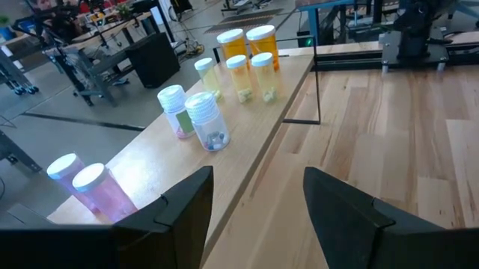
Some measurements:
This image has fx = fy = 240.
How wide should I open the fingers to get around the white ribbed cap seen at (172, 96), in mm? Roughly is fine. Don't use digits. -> Thirty-one millimetres.
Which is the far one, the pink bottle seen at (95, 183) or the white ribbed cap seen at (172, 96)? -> The white ribbed cap.
